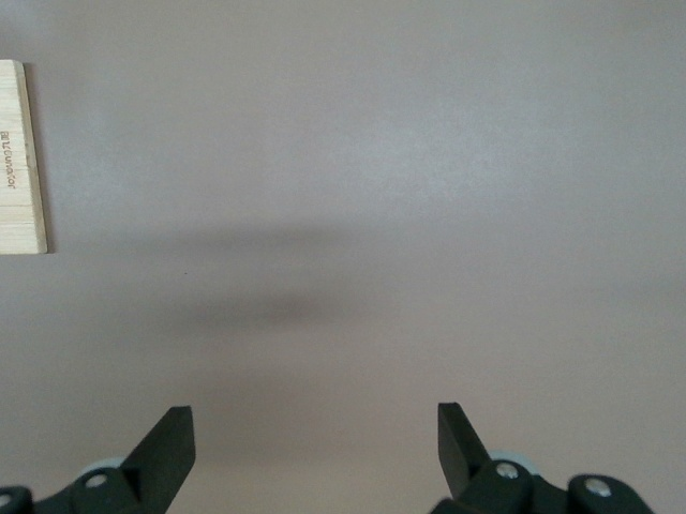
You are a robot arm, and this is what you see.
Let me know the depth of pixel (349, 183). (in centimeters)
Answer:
52.0
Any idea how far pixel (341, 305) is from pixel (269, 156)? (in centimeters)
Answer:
21.1
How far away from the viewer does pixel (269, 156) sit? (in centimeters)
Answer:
52.0
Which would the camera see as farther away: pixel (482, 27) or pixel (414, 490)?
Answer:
pixel (414, 490)
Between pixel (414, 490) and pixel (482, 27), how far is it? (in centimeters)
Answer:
61.3
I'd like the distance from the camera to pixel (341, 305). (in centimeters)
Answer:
54.5
